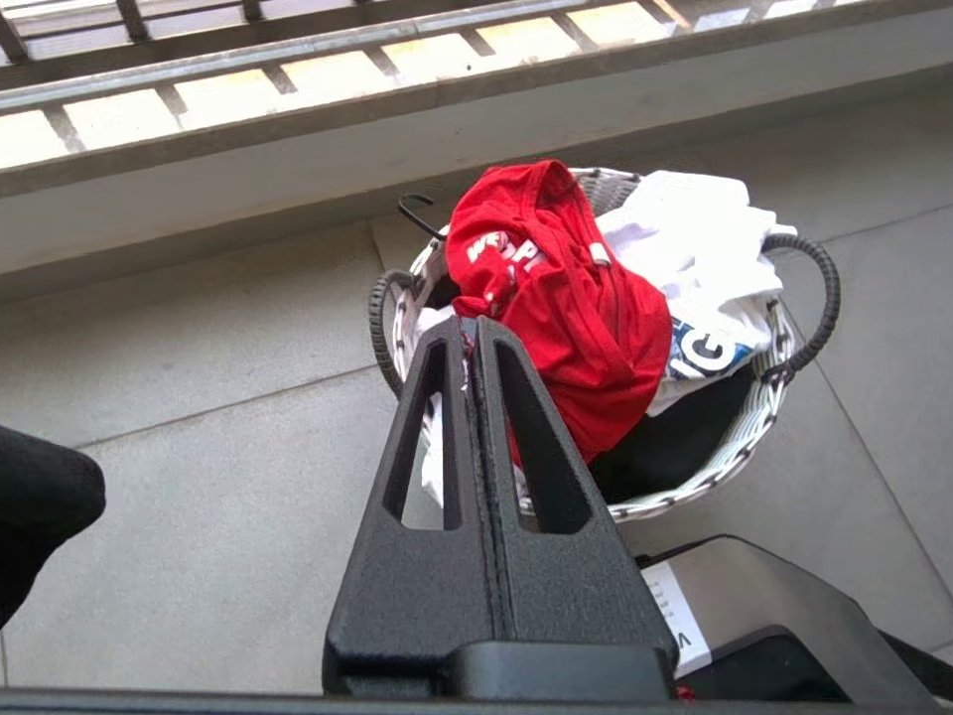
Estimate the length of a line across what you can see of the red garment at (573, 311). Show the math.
Real span: about 25.7 cm
Edge pixels: (469, 191), (651, 401)
Apparent span = sqrt((651 - 469)^2 + (401 - 191)^2) = 278 px
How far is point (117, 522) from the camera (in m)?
0.83
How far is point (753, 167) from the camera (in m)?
1.07
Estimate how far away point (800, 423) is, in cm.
93.0
